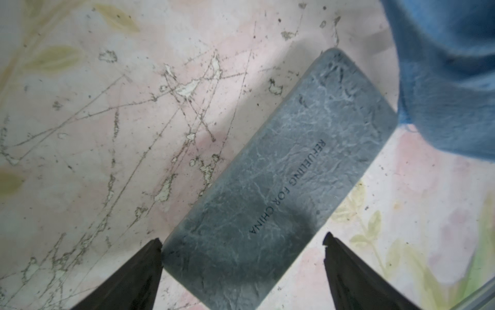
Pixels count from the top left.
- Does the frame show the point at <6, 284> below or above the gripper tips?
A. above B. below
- B
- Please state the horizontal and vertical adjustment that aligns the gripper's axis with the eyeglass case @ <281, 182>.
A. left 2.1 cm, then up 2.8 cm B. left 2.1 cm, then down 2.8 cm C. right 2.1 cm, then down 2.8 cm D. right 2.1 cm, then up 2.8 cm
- D
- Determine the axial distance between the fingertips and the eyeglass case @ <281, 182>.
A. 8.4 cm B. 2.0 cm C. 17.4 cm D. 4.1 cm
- B
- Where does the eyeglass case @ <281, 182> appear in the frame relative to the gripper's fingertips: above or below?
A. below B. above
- B
